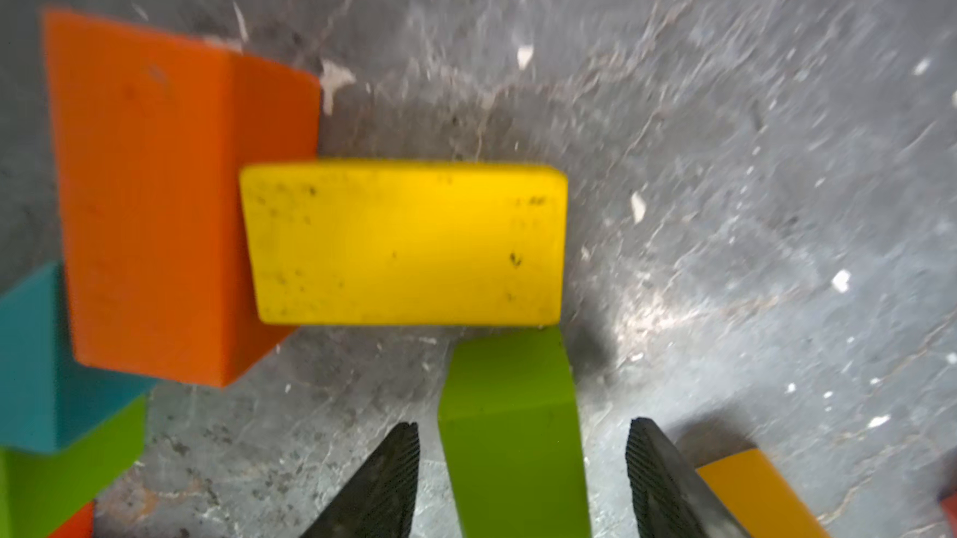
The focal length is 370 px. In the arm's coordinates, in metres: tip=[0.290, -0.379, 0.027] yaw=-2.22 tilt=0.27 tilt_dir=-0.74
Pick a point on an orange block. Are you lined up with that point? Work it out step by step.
Orange block: pixel (147, 197)
Spot straight below the gripper: (522, 416)
Offset right in the image ≈ -0.064 m
Offset up in the image ≈ 0.063 m
Image right, in the arm's axes = (cos(yaw), sin(yaw)) = (cos(-2.22), sin(-2.22)) = (-0.605, -0.797)
Image up, in the arm's axes = (-sin(yaw), cos(yaw)) = (0.797, -0.605)
Move = offset right × image right + offset up × image up = -0.064 × (-0.605, -0.797) + 0.063 × (0.797, -0.605) = (0.089, 0.013) m
Target = tip + move = (0.290, -0.379) + (0.089, 0.013) = (0.379, -0.366) m
Distance to move = √(0.089² + 0.013²) = 0.090 m
Lined up (within 0.02 m)? 0.090 ≥ 0.02, so no
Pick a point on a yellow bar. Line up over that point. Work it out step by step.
Yellow bar: pixel (405, 243)
Spot straight below the gripper: (522, 416)
Offset right in the image ≈ -0.022 m
Offset up in the image ≈ 0.055 m
Image right, in the arm's axes = (cos(yaw), sin(yaw)) = (cos(-2.22), sin(-2.22)) = (-0.605, -0.797)
Image up, in the arm's axes = (-sin(yaw), cos(yaw)) = (0.797, -0.605)
Move = offset right × image right + offset up × image up = -0.022 × (-0.605, -0.797) + 0.055 × (0.797, -0.605) = (0.057, -0.016) m
Target = tip + move = (0.290, -0.379) + (0.057, -0.016) = (0.347, -0.395) m
Distance to move = √(0.057² + (-0.016)²) = 0.059 m
Lined up before moving (within 0.02 m)? 0.059 ≥ 0.02, so no
